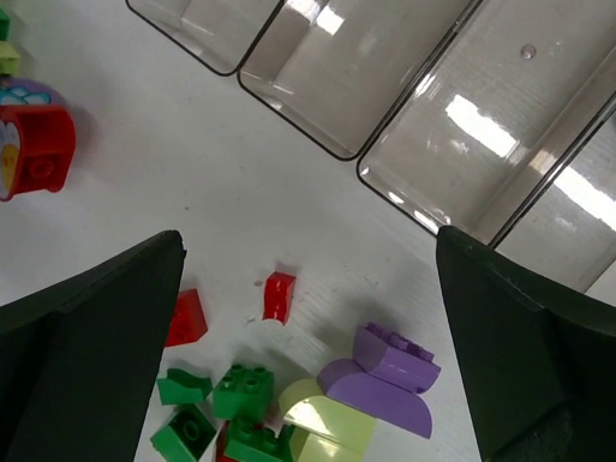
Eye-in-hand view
Q: Tell me if the purple brick at (x=342, y=381) is further right than the fingers.
A: yes
Q: Tell me if the bright green brick at (x=244, y=390) is further right than the fingers.
A: no
Q: What is the remaining forward travel for the fingers to reach the bright green brick at (x=244, y=390)?
A: That'd be 0.8 cm.
